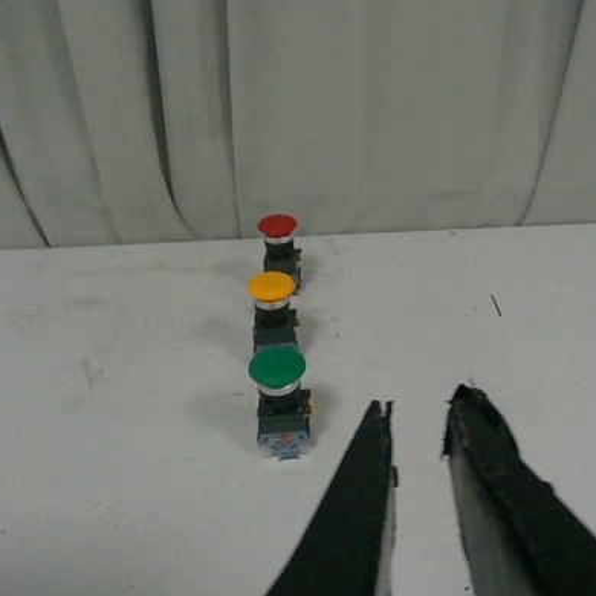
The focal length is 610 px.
* **left or right from the jaws to the yellow cap:** Left.
* **left or right from the jaws to the green-capped button:** Left.
* **fingertips to the green-capped button along approach axis:** 243 millimeters.
* **jaw tips to the yellow cap forward along the gripper's pointing direction:** 344 millimeters.
